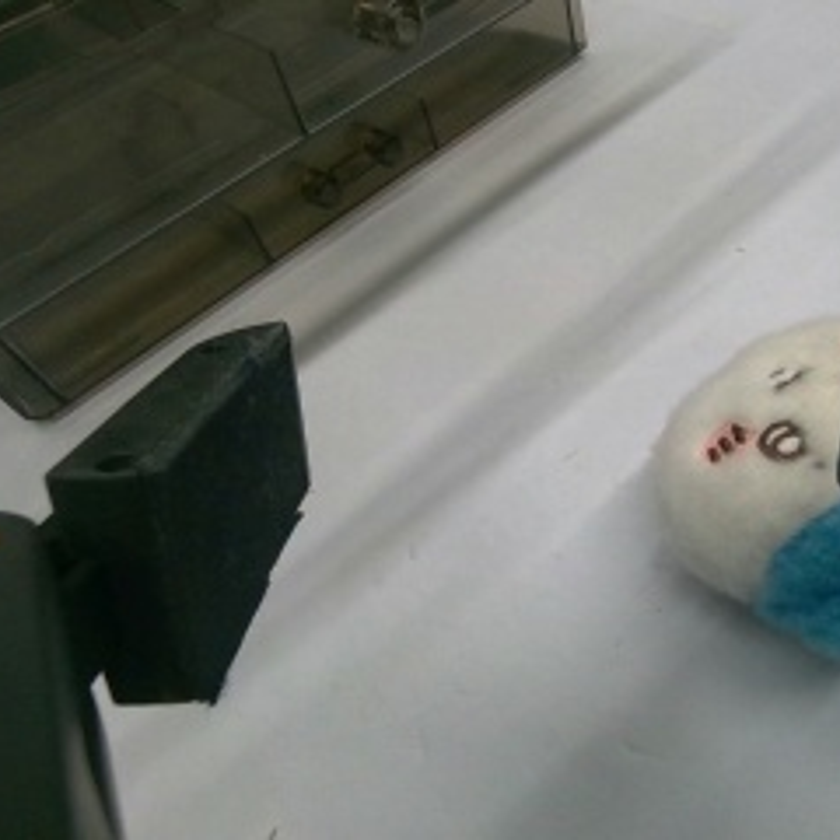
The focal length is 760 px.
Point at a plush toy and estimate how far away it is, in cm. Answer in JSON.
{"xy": [785, 544], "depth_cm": 12.3}
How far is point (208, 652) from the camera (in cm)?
7.9
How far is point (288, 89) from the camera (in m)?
0.147
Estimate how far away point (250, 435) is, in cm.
9.1
